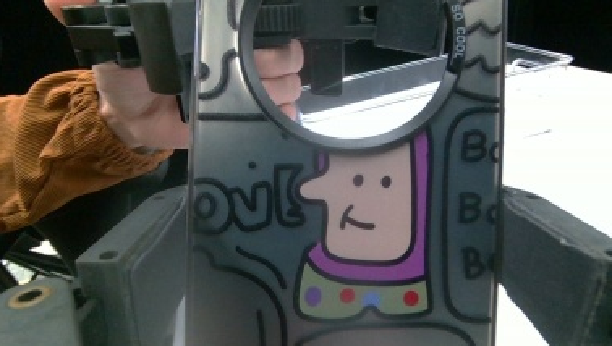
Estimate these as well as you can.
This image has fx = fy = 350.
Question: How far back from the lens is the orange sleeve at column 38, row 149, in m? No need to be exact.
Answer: 0.25 m

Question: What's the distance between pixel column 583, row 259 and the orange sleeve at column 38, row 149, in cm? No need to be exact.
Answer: 31 cm

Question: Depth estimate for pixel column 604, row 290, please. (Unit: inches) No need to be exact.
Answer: 2 in

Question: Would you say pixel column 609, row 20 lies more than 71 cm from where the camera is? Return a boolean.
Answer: true

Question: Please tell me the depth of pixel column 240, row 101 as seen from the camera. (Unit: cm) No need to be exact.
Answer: 8 cm

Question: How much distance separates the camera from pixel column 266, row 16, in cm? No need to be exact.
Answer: 17 cm

